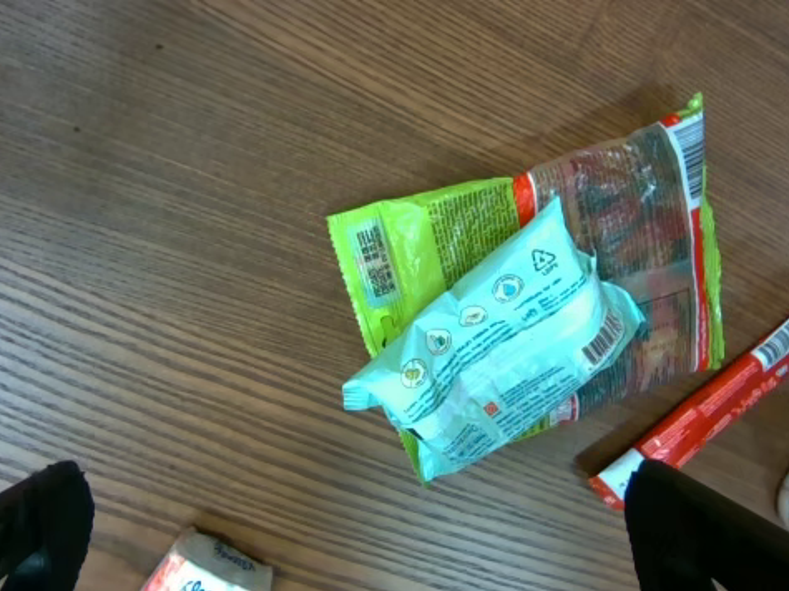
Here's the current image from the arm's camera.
Prompt: I need to know whether the barcode near (x=783, y=341) is less than 50 centimetres from the hand's fingertips.
a. Yes
b. No
Response: a. Yes

Prompt: Which way should I jog the tool to line it up with the red-and-white packet near (x=713, y=407), left or right?
a. left
b. right
Response: b. right

Prompt: How far forward must the end effector still travel before its fingertips come level with the red-and-white packet near (x=713, y=407)?
a. 17 centimetres
b. 30 centimetres
Response: a. 17 centimetres

